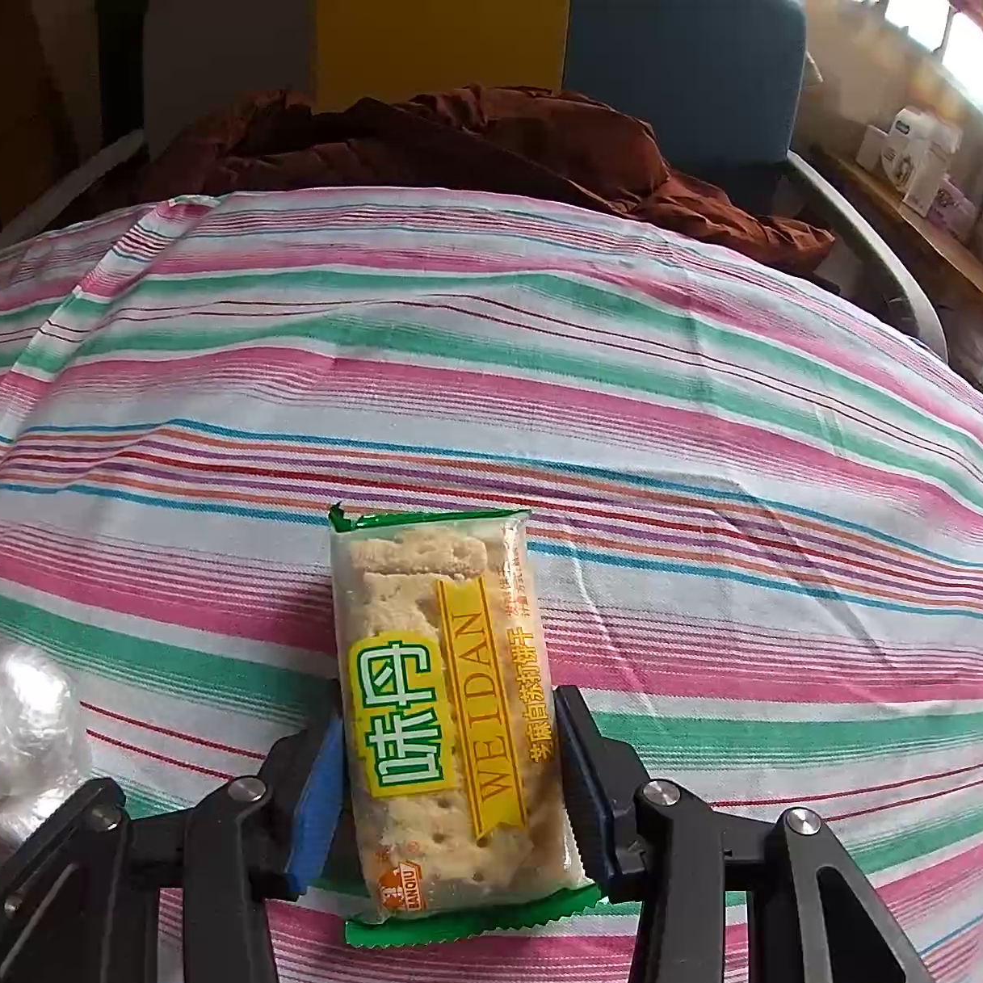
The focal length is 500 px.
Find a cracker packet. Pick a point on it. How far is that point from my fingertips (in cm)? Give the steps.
Where the fingertips would meet: pixel (455, 701), depth ≈ 12.9 cm
Cracker packet: pixel (464, 840), depth ≈ 9.2 cm
Ahead = object depth - fingertip depth = 9.2 - 12.9 = -3.7 cm
Right of the fingertips ≈ 0.2 cm
Down from the fingertips ≈ 2.1 cm
Total distance = √(ahead² + right² + down²) = √((-3.7)² + 0.2² + 2.1²) = 4.3 cm
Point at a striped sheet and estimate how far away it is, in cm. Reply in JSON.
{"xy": [810, 577], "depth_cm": 15.0}
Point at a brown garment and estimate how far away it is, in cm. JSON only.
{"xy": [568, 147], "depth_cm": 28.7}
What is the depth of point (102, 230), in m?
0.25
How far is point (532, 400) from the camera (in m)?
0.17
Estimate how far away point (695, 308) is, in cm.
20.6
